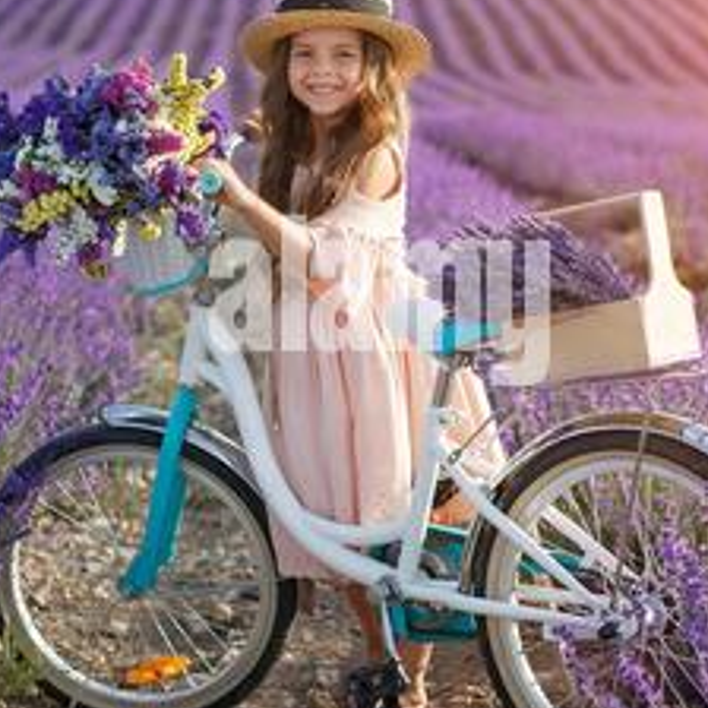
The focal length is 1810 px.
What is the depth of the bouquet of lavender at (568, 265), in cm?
267.6
